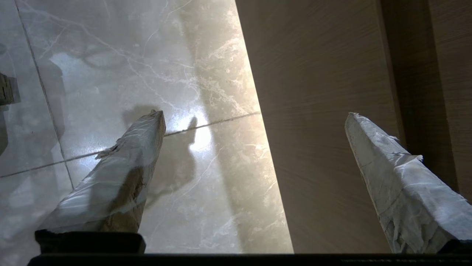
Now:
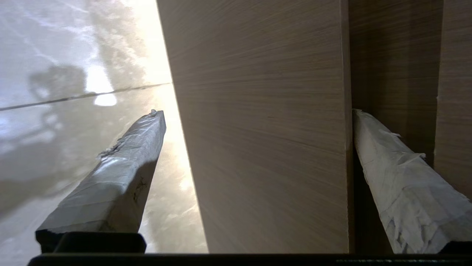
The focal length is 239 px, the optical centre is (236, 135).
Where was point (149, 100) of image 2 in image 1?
[236, 129]
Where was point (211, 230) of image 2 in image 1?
[298, 235]
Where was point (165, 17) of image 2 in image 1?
[257, 68]
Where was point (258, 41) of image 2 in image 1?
[338, 89]
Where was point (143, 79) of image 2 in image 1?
[232, 112]
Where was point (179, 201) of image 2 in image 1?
[263, 215]
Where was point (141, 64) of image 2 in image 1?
[230, 100]
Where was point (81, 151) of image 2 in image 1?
[188, 171]
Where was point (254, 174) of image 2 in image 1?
[339, 180]
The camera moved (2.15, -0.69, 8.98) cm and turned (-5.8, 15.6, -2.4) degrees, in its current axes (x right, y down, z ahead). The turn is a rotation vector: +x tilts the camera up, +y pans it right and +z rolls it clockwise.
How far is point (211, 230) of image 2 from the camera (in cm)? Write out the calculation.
Match in image 1: (298, 235)
Lens distortion: small
Without the rotation = (298, 235) rotated by (5.8, -15.6, 2.4) degrees = (227, 206)
Parallax in y = 206 - 230 = -24 px
Pixels from centre = 206 - 135 = 71 px
Depth = (focal length * move down - pixels from centre * move ahead) / parallax = (239 * (-0.69) - 71 * 8.98) / (-24) = (-164.91 - 637.58) / (-24) = -802.49 / (-24) = 33.4 cm
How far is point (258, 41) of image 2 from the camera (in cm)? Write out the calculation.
Match in image 1: (338, 89)
Lens distortion: small
Without the rotation = (338, 89) rotated by (5.8, -15.6, 2.4) degrees = (271, 70)
Parallax in y = 70 - 41 = 29 px
Pixels from centre = 70 - 135 = -65 px
Depth = (focal length * move down - pixels from centre * move ahead) / parallax = (239 * (-0.69) - (-65) * 8.98) / 29 = (-164.91 - (-583.7)) / 29 = 418.79 / 29 = 14.4 cm
